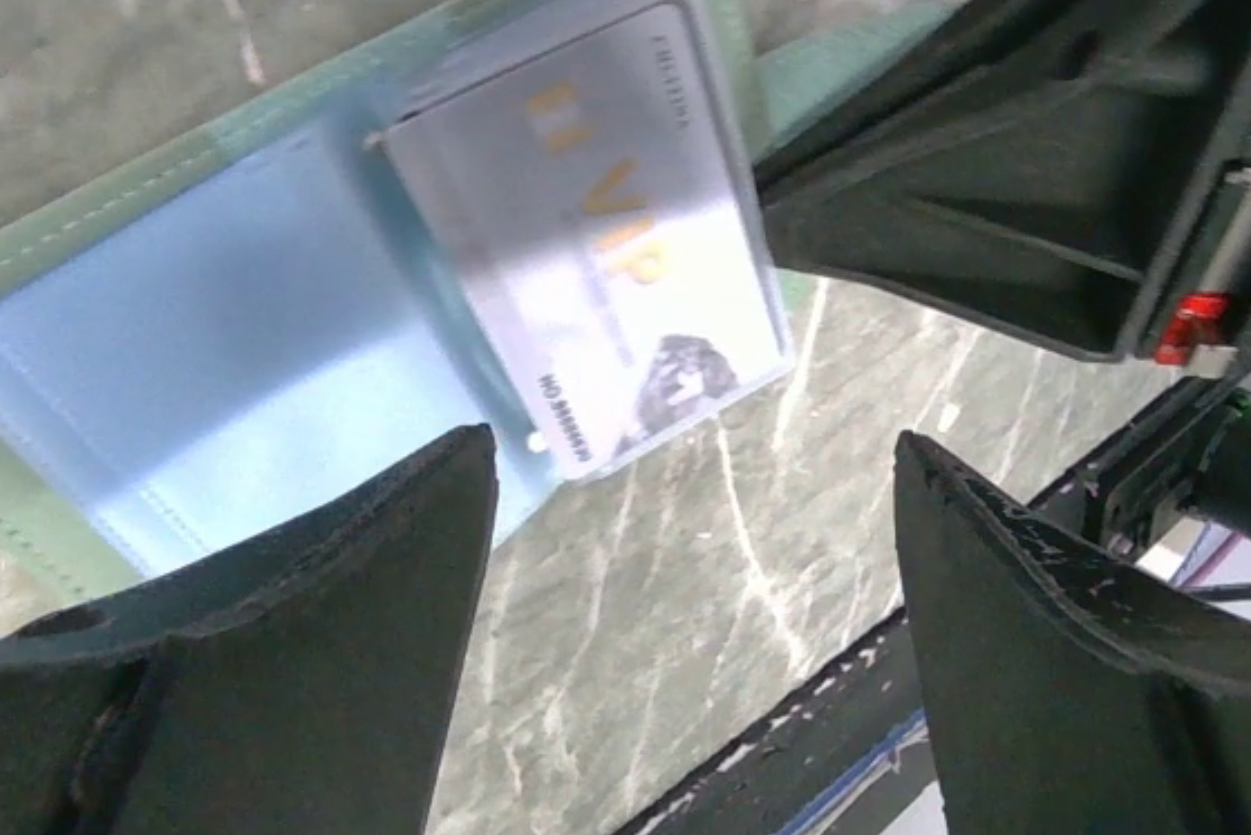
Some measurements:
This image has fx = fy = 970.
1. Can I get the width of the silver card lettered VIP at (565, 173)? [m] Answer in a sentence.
Side to side, the width of the silver card lettered VIP at (565, 173) is about 0.059 meters.
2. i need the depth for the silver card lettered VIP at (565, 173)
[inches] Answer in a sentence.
The distance from the camera to the silver card lettered VIP at (565, 173) is 6.9 inches.
